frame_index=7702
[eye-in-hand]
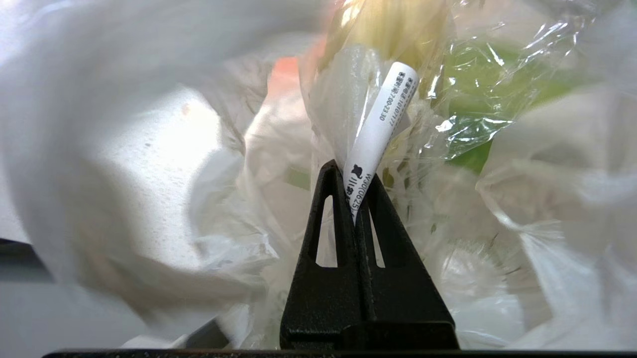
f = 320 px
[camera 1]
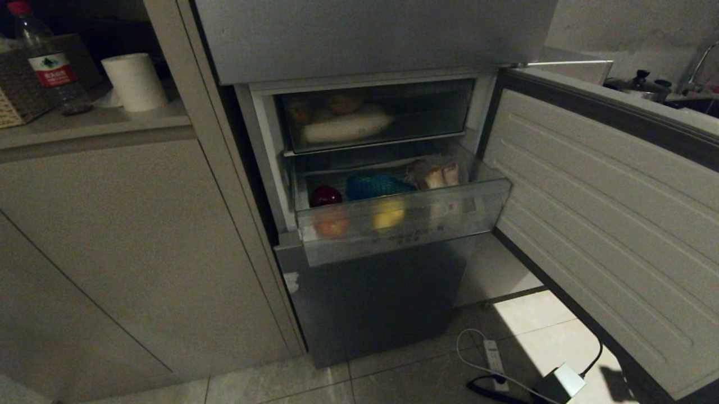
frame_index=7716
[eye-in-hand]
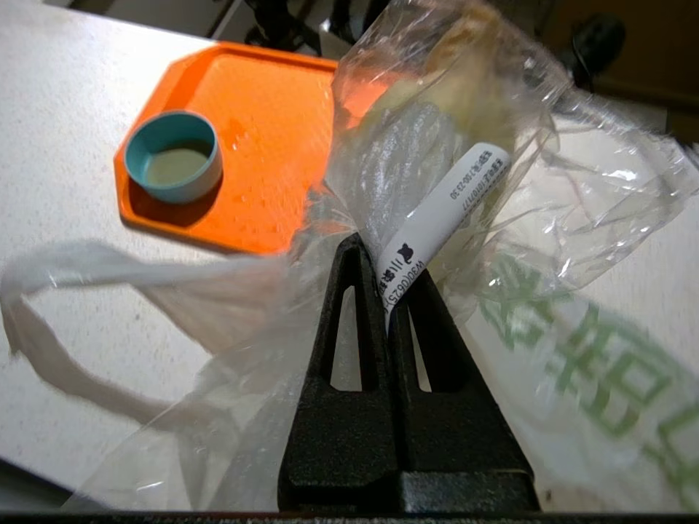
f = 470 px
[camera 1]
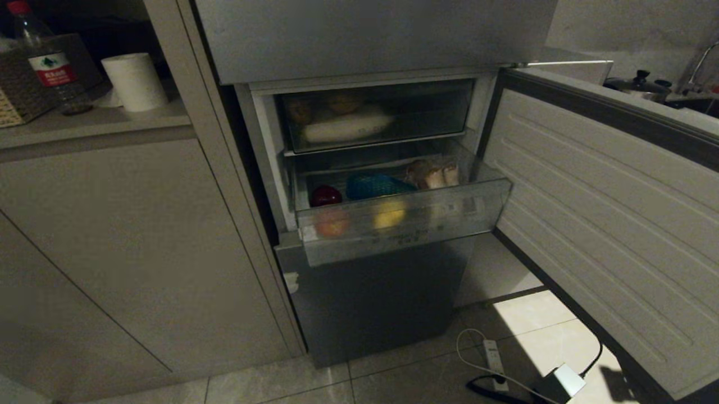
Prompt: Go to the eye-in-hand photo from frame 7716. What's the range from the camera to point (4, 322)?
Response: 21.2 inches

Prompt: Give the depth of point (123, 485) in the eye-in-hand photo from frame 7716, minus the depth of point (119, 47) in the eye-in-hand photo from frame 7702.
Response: -2.6 inches

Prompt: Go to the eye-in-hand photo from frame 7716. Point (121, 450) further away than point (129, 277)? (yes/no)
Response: no

